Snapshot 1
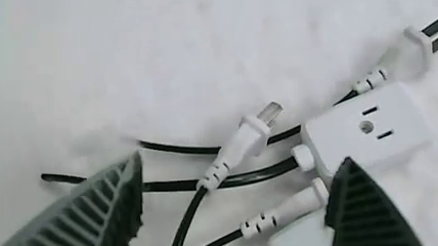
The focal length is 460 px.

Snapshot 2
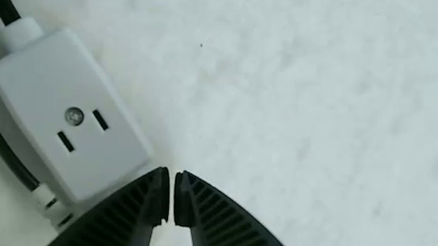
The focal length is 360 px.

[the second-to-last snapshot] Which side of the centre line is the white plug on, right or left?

right

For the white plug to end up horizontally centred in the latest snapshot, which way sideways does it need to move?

right

